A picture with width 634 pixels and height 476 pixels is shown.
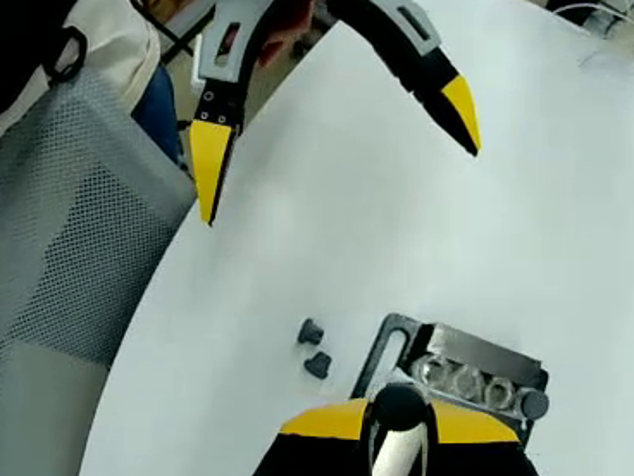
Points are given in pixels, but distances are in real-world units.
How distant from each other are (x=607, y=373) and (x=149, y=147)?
1.383 feet

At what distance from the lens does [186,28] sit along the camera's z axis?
1.313 metres

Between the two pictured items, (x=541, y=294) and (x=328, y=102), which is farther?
(x=328, y=102)

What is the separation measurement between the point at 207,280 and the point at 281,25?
18.9 cm

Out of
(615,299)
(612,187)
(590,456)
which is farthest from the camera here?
(612,187)

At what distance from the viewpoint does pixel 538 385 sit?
0.193 metres

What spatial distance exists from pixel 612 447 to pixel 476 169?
282 mm

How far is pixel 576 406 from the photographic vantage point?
21.4cm

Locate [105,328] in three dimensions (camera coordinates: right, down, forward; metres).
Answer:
(-0.204, 0.084, 0.298)

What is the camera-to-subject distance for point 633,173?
0.935 feet

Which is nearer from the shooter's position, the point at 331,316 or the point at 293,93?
the point at 331,316

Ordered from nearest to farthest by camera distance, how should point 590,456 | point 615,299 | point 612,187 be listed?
point 590,456 < point 615,299 < point 612,187

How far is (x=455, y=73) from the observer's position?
7.34 inches

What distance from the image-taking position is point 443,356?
7.94 inches

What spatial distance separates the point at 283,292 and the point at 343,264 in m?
0.050

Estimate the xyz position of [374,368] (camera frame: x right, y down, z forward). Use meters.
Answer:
(0.038, 0.091, 0.241)

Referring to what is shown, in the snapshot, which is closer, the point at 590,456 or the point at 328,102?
the point at 590,456

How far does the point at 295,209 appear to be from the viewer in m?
0.292

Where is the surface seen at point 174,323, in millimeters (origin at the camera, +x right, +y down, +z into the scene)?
(-113, 65, 265)

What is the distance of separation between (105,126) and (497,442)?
0.954 ft

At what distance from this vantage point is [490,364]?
198 mm

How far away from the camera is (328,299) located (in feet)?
0.868

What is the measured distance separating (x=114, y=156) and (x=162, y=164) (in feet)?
0.147
